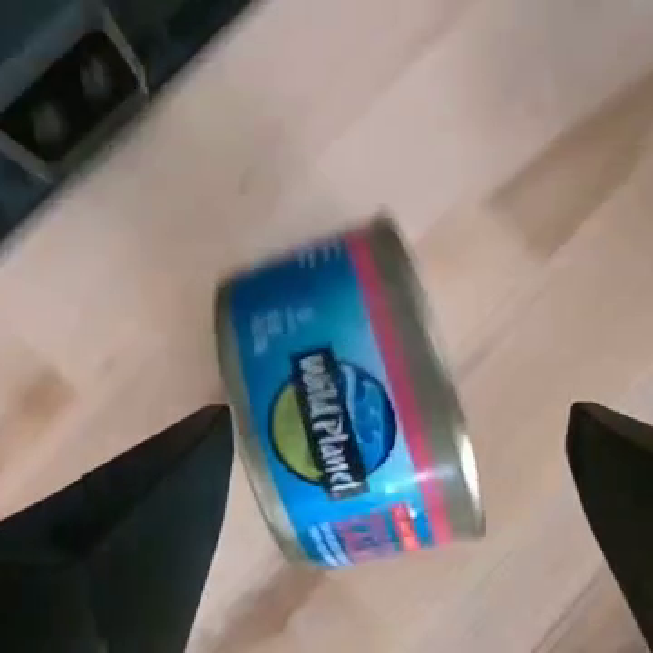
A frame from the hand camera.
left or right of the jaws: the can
left

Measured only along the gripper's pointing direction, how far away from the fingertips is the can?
0.6 centimeters

